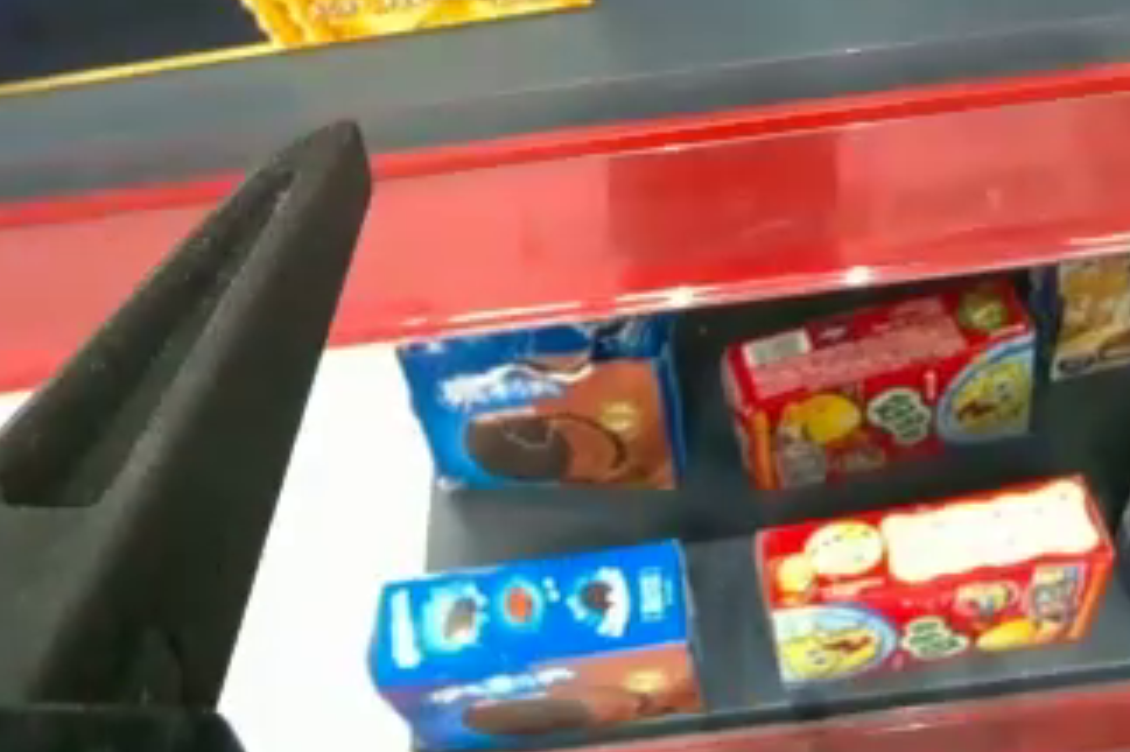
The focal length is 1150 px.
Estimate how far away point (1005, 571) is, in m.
0.525
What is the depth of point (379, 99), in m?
0.263
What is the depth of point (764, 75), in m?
0.257
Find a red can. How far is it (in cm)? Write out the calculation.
Position in the image: (925, 585)
Endpoints: (770, 611), (1111, 552)
Span in the image = sqrt((1111 - 770)^2 + (611 - 552)^2) = 346 px
Actual span ≈ 16.0 cm
Distance from the camera = focal length * actual span / span in the image = 1150 * 16.0 / 346 = 53.2 cm
